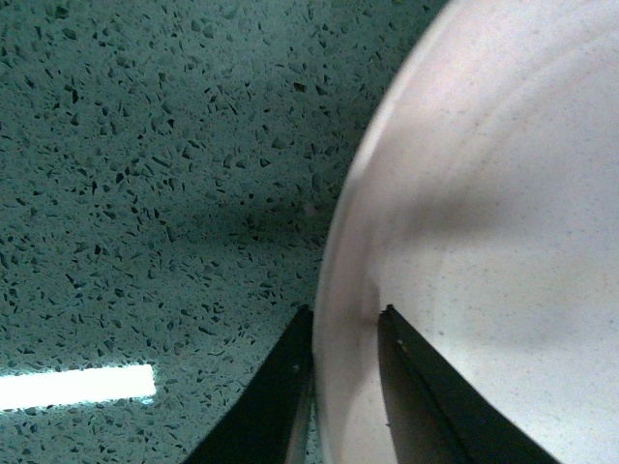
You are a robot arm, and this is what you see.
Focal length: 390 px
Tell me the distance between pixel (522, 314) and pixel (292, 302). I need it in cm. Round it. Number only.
7

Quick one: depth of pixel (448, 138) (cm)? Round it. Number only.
10

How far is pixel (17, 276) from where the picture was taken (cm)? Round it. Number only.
10

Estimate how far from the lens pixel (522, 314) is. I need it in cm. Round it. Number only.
11

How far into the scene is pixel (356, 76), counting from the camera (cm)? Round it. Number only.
10

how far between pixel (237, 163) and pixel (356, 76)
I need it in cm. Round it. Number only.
4

